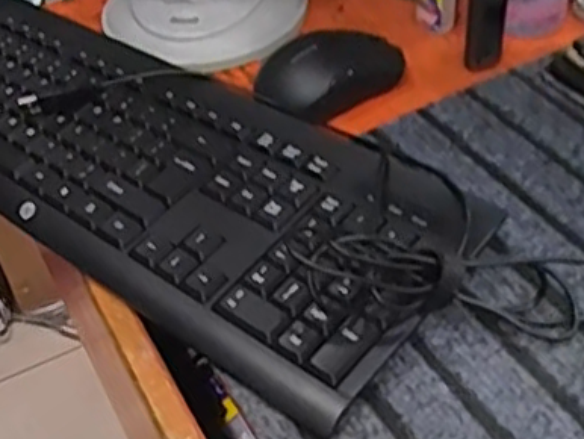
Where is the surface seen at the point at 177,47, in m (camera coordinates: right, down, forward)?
(-0.077, -0.116, 0.574)

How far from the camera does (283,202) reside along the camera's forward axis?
461 millimetres

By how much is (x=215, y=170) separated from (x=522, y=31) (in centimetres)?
23.5

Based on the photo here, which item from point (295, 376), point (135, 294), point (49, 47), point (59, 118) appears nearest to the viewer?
point (295, 376)

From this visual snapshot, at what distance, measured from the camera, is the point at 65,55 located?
22.66 inches

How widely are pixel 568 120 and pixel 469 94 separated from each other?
0.059 meters

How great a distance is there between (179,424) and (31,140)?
0.218 meters

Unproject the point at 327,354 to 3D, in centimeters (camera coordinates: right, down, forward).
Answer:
(1.5, 6.1, 39.6)

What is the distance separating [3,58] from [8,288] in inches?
34.82

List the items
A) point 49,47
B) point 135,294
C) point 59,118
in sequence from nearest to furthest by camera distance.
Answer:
point 135,294 → point 59,118 → point 49,47

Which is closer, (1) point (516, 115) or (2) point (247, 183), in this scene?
(2) point (247, 183)

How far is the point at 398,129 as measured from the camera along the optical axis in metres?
0.526

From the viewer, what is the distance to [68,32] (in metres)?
0.593

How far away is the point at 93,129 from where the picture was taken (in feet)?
1.709

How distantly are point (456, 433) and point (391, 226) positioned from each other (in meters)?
0.106

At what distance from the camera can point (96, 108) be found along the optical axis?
20.78 inches

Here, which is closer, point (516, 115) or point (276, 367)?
point (276, 367)

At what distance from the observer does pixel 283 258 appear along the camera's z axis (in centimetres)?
43.5

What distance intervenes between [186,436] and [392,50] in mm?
287

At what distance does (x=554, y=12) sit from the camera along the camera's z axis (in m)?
0.581

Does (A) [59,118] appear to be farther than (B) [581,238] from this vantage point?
Yes

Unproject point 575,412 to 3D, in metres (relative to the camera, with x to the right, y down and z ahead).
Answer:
(0.121, 0.083, 0.392)

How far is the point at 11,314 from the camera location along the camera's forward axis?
1.413 meters
